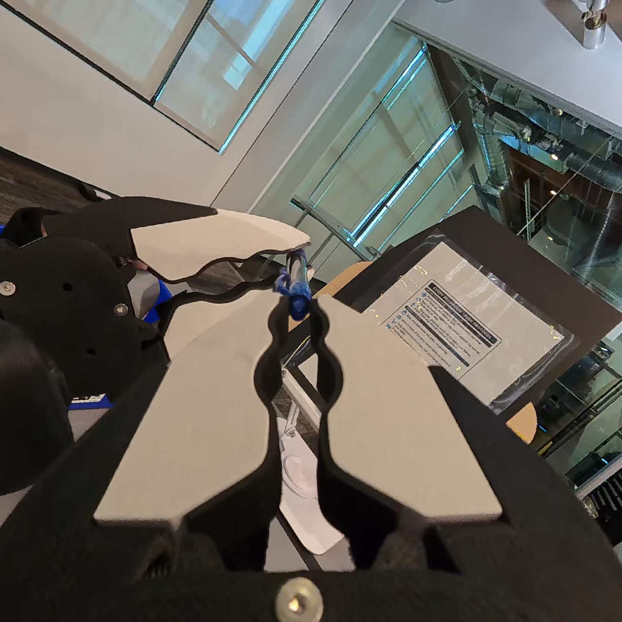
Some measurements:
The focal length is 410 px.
> point <238, 496> vs point <222, 106>, which is further away
point <222, 106>
> Give an estimate of the distance between point <396, 439> and point <475, 53>. No need to be exact. Don't use digits.
one hundred thirty-nine inches
> the depth at point <271, 133>? No need to be exact. Don't use digits.
one hundred forty inches
> Tell me how far into the scene point <396, 439> sits, measured from the camera. No need to be exact. Don't use digits.
three inches
> Point <475, 53> and point <165, 269>: which of them is farther from the lens?
point <475, 53>
> In this picture, how far from the camera is point <199, 413>? No need to be exact. Don't use digits.
three inches
